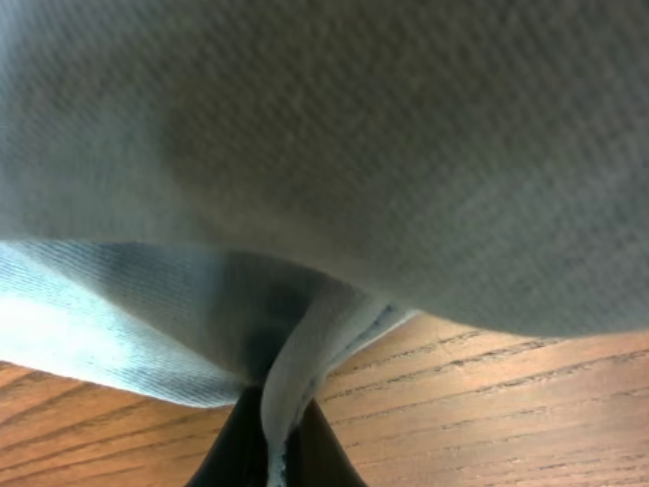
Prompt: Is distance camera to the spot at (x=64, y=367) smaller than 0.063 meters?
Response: no

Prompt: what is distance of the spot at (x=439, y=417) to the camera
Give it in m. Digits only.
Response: 0.096

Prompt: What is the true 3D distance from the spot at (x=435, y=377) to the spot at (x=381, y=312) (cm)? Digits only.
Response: 2.1

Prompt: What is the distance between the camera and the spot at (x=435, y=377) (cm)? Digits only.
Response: 8.9

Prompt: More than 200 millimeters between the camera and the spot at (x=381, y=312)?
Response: no

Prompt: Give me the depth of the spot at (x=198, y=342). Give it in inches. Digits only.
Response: 3.4

